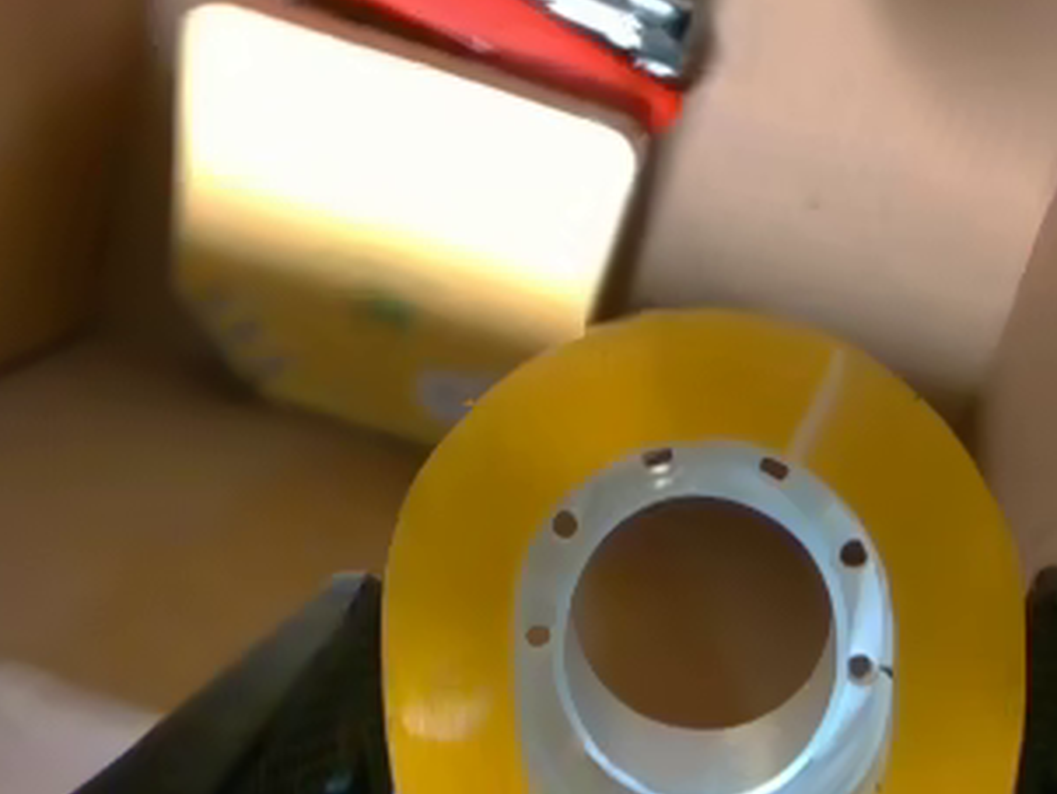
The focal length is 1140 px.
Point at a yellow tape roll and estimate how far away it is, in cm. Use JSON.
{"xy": [785, 421], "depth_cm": 8.6}
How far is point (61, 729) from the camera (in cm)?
14.7
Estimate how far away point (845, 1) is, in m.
0.208
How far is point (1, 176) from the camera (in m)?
0.197
